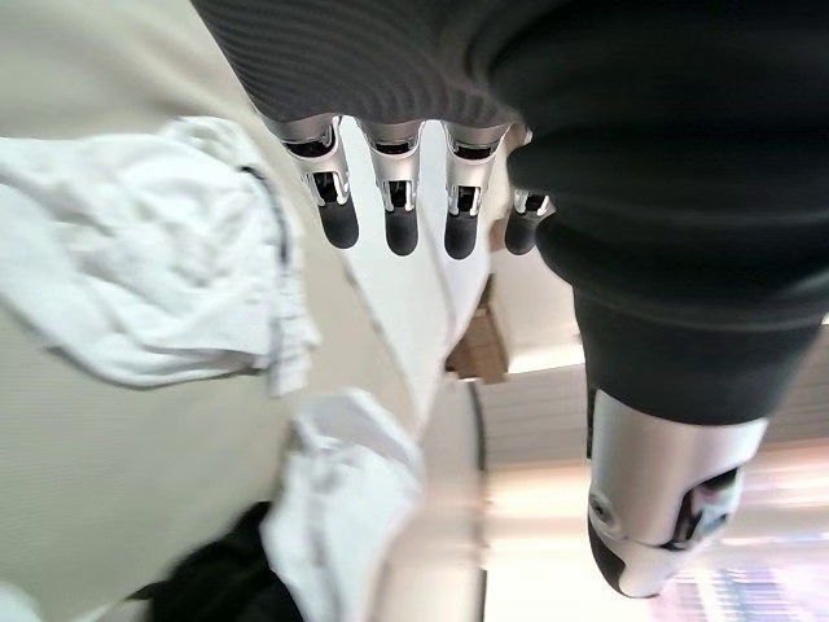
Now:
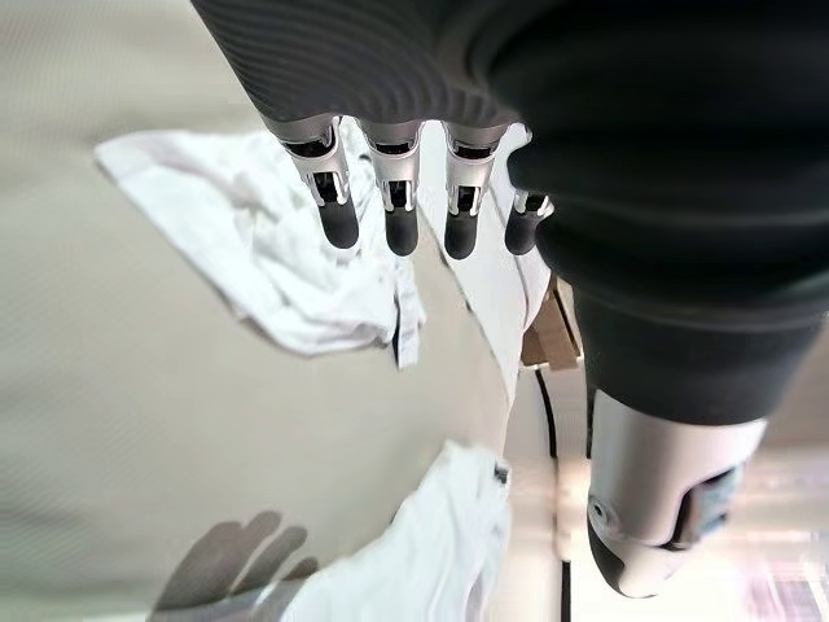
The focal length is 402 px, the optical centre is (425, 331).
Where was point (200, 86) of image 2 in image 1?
[30, 78]
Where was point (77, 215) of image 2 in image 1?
out of view
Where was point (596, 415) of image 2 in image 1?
on the gripper
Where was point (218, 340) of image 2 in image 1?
[16, 371]
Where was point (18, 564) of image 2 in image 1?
out of view
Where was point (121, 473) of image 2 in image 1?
out of view
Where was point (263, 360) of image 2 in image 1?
[81, 394]
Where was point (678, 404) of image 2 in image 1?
on the gripper
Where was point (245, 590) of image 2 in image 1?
out of view
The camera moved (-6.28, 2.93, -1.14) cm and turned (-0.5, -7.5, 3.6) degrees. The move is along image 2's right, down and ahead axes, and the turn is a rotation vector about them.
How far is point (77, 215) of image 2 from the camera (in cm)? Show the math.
Match in image 1: out of view, so can't triangulate
Depth ≈ 21.9 cm
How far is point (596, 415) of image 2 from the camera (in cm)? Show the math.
Match in image 1: it moves with the camera, so can't triangulate
Depth ≈ 6.9 cm
